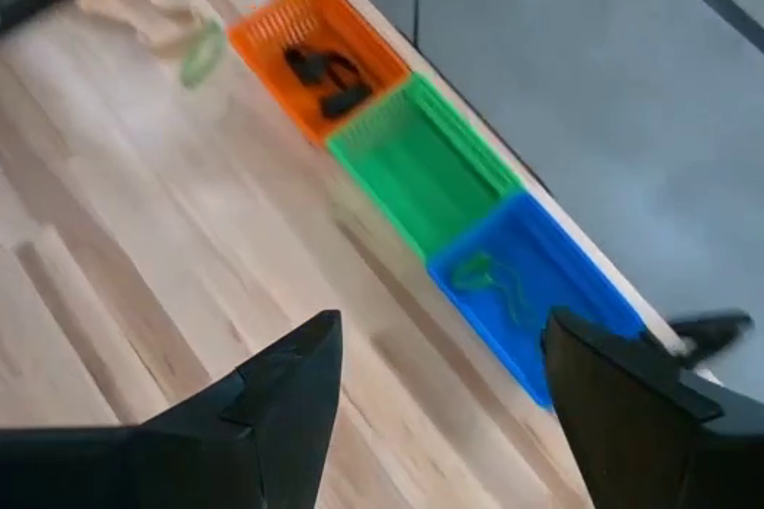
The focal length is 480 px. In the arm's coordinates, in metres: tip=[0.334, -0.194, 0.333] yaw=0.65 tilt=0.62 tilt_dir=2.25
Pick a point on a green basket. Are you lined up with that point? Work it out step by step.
Green basket: at (426, 166)
Spot straight below the gripper: (423, 364)
Gap right in the picture ≈ 0.003 m
Gap up in the picture ≈ 0.195 m
Picture right, in the arm's axes = (cos(yaw), sin(yaw)) = (cos(0.65), sin(0.65)) = (0.796, 0.605)
Picture up, in the arm's axes = (-sin(yaw), cos(yaw)) = (-0.605, 0.796)
Move = gap right * picture right + gap up * picture up = 0.003 * (0.796, 0.605) + 0.195 * (-0.605, 0.796) = (-0.116, 0.157) m
New position = tip + move = (0.334, -0.194) + (-0.116, 0.157) = (0.218, -0.037) m
Distance to move = sqrt((-0.116)^2 + 0.157^2) = 0.195 m
Lined up (within 0.02 m)? 0.195 >= 0.02, so no
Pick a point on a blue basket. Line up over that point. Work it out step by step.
Blue basket: at (513, 269)
Spot straight below the gripper: (423, 364)
Gap right in the picture ≈ 0.086 m
Gap up in the picture ≈ 0.089 m
Picture right, in the arm's axes = (cos(yaw), sin(yaw)) = (cos(0.65), sin(0.65)) = (0.796, 0.605)
Picture up, in the arm's axes = (-sin(yaw), cos(yaw)) = (-0.605, 0.796)
Move = gap right * picture right + gap up * picture up = 0.086 * (0.796, 0.605) + 0.089 * (-0.605, 0.796) = (0.015, 0.123) m
New position = tip + move = (0.334, -0.194) + (0.015, 0.123) = (0.349, -0.071) m
Distance to move = sqrt(0.015^2 + 0.123^2) = 0.124 m
Already lined up (within 0.02 m)? 0.124 >= 0.02, so no
